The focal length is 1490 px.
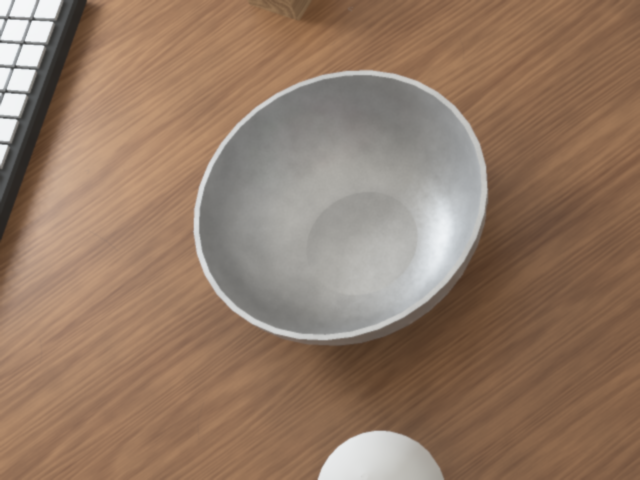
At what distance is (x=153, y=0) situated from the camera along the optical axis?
3.286 ft

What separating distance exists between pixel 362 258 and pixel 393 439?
0.14 meters

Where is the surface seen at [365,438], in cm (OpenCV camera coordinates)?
(2.3, 10.0, 75.4)

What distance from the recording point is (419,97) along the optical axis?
848 mm

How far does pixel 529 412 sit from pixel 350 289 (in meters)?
0.13

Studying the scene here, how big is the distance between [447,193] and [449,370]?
0.342ft

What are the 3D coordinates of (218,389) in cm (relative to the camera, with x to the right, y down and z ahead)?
(-5.8, 8.6, 85.6)

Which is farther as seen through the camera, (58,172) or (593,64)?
(58,172)

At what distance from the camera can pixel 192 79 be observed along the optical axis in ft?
3.16

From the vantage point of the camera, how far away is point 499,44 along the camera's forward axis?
0.91 meters

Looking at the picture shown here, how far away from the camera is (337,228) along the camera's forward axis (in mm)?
877

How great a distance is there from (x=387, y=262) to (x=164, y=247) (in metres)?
0.14

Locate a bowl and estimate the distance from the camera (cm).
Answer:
(342, 208), 88.2 cm

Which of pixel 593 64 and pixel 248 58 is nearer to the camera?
pixel 593 64

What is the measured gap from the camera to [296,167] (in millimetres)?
888

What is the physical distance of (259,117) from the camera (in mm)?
867

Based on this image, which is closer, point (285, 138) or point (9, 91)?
point (285, 138)

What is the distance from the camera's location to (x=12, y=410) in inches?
34.96
